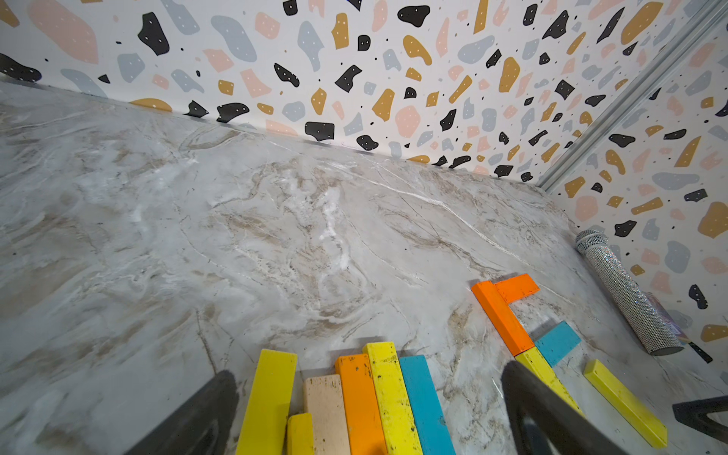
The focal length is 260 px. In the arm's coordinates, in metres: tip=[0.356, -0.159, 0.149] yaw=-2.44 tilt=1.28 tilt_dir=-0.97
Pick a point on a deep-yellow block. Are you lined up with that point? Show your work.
Deep-yellow block: pixel (261, 440)
Spot straight below the gripper: (304, 439)
Error right in the image ~ -0.026 m
Error up in the image ~ 0.000 m
Image right, in the arm's axes = (cos(yaw), sin(yaw)) = (cos(-2.44), sin(-2.44)) = (-0.764, -0.645)
Image up, in the arm's axes = (-sin(yaw), cos(yaw)) = (0.645, -0.764)
Move = error right * image right + error up * image up = -0.026 * (-0.764, -0.645) + 0.000 * (0.645, -0.764) = (0.020, 0.017) m
New position = tip + move = (0.356, -0.159) + (0.020, 0.017) = (0.376, -0.142) m
Distance to move = sqrt(0.020**2 + 0.017**2) = 0.026 m
Lined up (within 0.02 m)? 0.026 >= 0.02, so no
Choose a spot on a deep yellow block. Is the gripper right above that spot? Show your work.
Deep yellow block: pixel (532, 359)
Spot straight below the gripper: (304, 439)
Error right in the image ~ 0.255 m
Error up in the image ~ 0.085 m
Image right, in the arm's axes = (cos(yaw), sin(yaw)) = (cos(-2.44), sin(-2.44)) = (-0.764, -0.645)
Image up, in the arm's axes = (-sin(yaw), cos(yaw)) = (0.645, -0.764)
Move = error right * image right + error up * image up = 0.255 * (-0.764, -0.645) + 0.085 * (0.645, -0.764) = (-0.140, -0.229) m
New position = tip + move = (0.356, -0.159) + (-0.140, -0.229) = (0.216, -0.388) m
Distance to move = sqrt((-0.140)**2 + (-0.229)**2) = 0.268 m
Lined up (within 0.02 m)? 0.268 >= 0.02, so no
